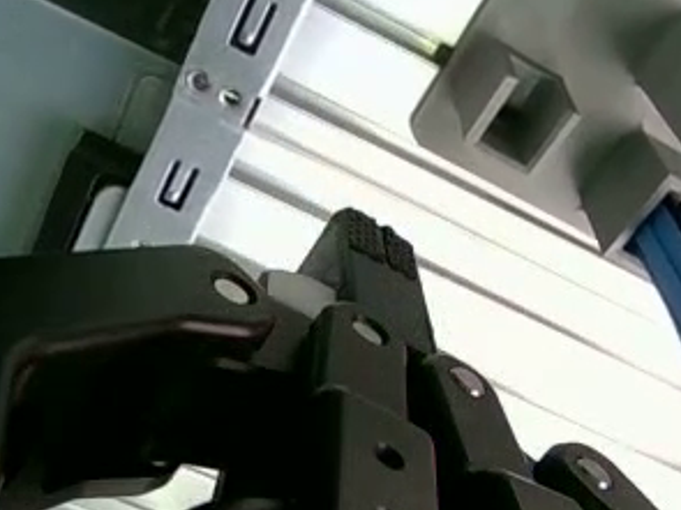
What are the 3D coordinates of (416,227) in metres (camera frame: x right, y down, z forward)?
(0.032, -0.011, 0.389)

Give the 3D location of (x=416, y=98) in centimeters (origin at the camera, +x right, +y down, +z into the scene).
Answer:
(2.9, -6.0, 36.2)

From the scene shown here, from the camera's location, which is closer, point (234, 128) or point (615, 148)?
point (234, 128)

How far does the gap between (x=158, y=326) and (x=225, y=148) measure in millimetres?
92

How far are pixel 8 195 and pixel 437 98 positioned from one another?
0.632 feet

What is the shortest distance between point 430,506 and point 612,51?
290mm

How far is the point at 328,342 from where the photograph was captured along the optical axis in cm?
11.4

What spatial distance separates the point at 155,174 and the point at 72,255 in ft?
0.290

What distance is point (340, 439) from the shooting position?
9.2cm

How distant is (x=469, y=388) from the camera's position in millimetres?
126

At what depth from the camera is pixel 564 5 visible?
0.339 metres

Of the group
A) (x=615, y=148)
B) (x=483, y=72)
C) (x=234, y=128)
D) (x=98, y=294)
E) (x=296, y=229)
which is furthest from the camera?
(x=296, y=229)

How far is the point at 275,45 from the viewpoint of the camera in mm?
176

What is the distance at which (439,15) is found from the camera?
34.6 cm

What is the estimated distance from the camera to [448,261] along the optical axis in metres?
0.397

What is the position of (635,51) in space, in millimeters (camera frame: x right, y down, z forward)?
(108, -74, 346)

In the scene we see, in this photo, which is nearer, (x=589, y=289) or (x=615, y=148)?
(x=615, y=148)

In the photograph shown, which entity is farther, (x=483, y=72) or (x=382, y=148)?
(x=382, y=148)

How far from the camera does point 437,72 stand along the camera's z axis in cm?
35.7

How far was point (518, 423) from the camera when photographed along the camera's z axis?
43.8 cm

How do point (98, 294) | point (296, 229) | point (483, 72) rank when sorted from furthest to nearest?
point (296, 229)
point (483, 72)
point (98, 294)

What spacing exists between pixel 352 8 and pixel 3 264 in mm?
272

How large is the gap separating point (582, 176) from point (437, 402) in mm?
269
